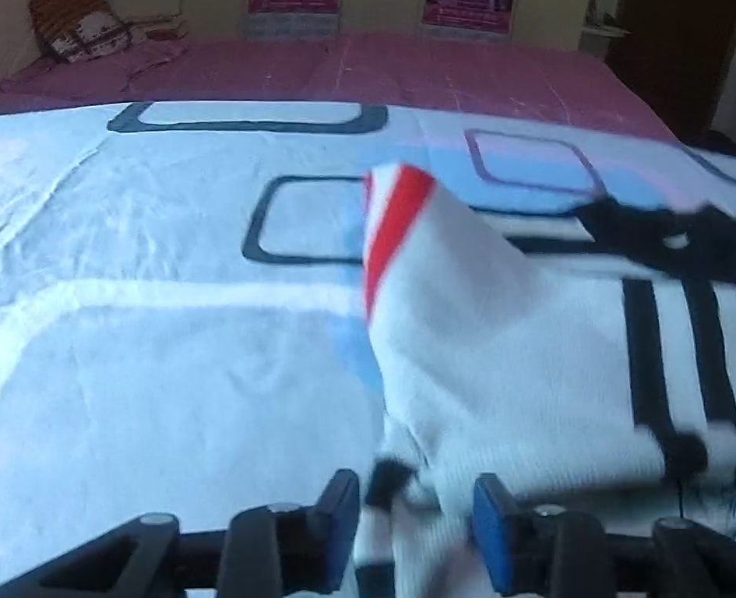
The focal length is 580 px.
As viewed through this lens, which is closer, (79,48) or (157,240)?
(157,240)

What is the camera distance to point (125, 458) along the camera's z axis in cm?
20.2

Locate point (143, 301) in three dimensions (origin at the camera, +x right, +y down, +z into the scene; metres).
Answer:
(-0.114, 0.000, 0.278)

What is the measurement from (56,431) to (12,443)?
21 millimetres

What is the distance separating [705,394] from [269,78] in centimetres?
150.4

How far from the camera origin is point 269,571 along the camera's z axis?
7.7cm

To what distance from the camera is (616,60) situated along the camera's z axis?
282.6 centimetres

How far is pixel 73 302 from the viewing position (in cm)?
27.3

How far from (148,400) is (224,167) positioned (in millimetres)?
225

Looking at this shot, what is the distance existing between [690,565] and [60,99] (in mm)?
1553

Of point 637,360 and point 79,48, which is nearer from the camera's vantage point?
point 637,360

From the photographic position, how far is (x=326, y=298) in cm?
28.9

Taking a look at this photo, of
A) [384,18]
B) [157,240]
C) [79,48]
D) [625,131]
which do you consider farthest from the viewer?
[384,18]

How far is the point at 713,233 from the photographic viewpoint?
14.60 inches

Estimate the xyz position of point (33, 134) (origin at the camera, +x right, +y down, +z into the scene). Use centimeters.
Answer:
(-31.5, -15.9, 46.1)

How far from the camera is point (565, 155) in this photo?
475 mm

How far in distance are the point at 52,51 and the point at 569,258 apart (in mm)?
1788

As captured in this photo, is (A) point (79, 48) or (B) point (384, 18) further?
(B) point (384, 18)

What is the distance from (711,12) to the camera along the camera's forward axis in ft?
8.625

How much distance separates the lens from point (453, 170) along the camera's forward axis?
425 millimetres

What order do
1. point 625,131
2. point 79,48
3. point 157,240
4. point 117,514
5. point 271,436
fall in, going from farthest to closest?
point 79,48 > point 625,131 > point 157,240 > point 271,436 > point 117,514

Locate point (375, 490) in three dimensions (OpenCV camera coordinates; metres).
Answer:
(0.002, 0.065, 0.189)

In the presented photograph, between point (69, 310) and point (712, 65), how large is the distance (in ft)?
12.087
